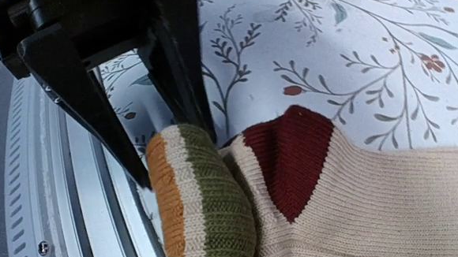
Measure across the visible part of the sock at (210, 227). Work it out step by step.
Physical size: about 3.1 cm
Endpoints: (164, 237), (253, 218)
Apparent size = sqrt((253 - 164)^2 + (237 - 218)^2) = 91 px
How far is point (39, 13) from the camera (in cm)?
8.0
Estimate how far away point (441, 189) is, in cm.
8.8
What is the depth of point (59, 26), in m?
0.083
